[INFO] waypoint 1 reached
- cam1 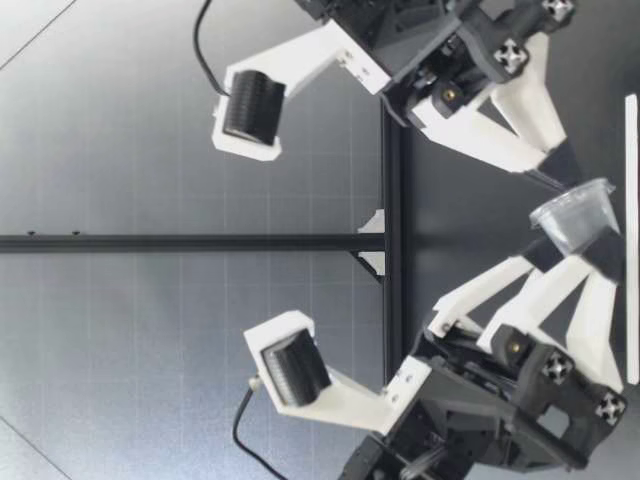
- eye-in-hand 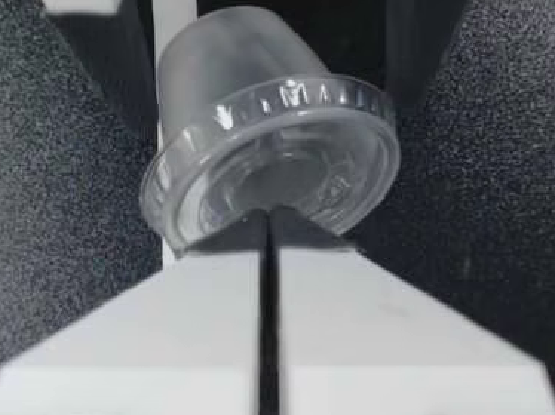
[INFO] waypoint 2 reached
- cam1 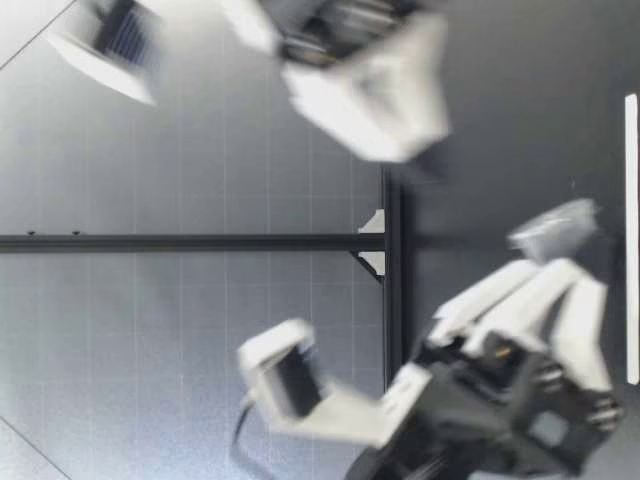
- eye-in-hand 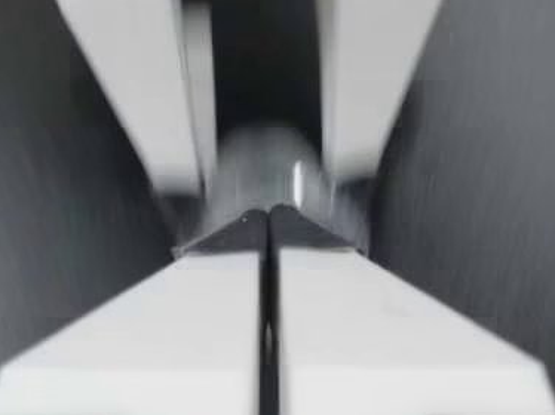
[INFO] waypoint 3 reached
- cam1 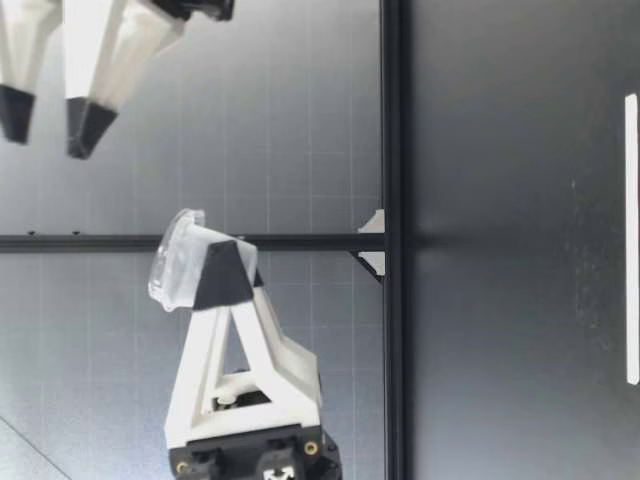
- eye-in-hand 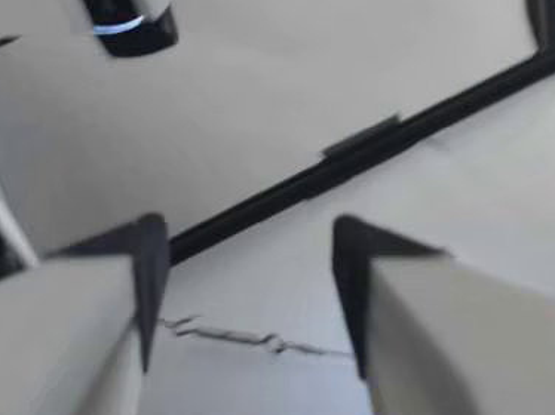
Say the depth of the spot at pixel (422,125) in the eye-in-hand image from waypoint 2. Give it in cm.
27.2 cm
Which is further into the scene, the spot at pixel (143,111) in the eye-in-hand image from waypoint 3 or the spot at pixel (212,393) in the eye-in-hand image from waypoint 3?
the spot at pixel (143,111) in the eye-in-hand image from waypoint 3
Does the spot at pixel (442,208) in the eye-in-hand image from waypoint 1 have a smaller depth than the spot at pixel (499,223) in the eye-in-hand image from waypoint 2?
yes
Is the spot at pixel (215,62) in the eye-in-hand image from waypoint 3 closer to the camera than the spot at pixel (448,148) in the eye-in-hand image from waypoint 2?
no
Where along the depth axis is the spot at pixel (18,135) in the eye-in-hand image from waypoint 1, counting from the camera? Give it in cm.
18.5 cm
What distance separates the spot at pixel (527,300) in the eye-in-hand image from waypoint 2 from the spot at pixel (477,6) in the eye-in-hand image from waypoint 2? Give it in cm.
9.2 cm
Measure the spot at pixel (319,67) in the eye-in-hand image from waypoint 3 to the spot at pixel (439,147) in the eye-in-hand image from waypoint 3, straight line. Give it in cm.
12.1 cm
